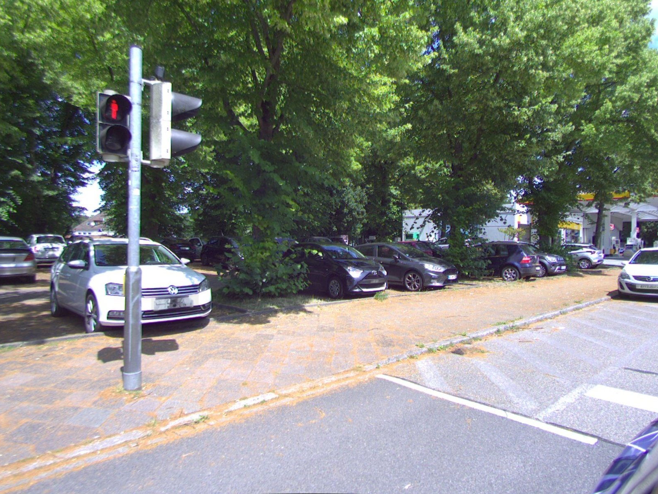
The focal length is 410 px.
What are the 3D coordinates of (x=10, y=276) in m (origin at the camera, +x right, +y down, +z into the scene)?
(-9.62, 0.84, 11.96)

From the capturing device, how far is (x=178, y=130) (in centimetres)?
408

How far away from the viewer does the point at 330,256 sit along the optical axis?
35.3ft

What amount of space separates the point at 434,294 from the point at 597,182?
14.9 metres

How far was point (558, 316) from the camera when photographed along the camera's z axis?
8809mm

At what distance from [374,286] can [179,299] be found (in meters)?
5.68

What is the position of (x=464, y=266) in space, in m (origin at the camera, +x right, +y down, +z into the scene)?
(4.75, 0.66, 14.61)

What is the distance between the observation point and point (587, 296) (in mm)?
11754

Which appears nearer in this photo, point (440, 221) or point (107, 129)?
point (107, 129)

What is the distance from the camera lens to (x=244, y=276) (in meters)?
8.14

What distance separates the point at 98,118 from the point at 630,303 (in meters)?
12.6

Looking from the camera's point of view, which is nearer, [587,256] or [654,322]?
[654,322]

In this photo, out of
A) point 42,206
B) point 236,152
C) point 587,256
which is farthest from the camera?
point 42,206

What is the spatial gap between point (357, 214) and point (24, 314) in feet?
148

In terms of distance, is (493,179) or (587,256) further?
(587,256)

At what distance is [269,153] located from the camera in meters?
8.81

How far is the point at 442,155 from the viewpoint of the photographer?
13741 mm

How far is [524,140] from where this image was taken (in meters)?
12.5

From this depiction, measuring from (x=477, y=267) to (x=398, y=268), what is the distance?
3622mm

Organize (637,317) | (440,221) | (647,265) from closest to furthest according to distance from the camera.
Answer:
(637,317)
(647,265)
(440,221)

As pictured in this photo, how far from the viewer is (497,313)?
867 centimetres

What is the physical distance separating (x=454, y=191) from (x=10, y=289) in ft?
46.0

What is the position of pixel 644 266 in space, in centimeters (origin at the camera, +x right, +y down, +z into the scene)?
(891, 53, 1192)
